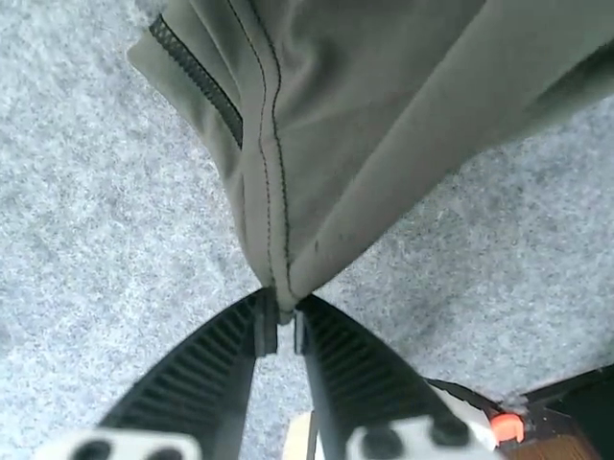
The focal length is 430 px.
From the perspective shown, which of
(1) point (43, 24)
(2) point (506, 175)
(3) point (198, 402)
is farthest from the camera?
(2) point (506, 175)

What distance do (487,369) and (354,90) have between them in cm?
17.1

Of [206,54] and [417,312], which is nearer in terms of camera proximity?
[206,54]

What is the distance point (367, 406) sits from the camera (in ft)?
0.28

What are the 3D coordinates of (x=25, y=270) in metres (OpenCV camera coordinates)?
(-0.132, 0.019, 0.204)

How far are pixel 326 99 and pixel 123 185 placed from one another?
0.09 m

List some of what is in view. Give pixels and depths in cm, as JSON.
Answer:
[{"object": "olive shirt", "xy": [365, 115], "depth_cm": 16.9}]

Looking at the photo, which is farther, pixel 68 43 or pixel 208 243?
pixel 208 243

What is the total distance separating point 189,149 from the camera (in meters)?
0.18

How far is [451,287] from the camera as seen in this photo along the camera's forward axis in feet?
0.71

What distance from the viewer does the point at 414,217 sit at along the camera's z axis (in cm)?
19.8

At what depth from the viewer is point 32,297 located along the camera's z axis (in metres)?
0.21

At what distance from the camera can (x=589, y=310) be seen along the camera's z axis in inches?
8.89

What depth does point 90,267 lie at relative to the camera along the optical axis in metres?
0.20

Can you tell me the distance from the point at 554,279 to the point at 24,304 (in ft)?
0.86

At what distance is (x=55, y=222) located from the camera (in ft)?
0.64

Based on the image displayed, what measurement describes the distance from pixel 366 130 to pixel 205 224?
3.25 inches

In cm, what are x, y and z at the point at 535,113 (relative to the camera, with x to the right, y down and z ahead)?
(8.9, -4.5, 16.7)
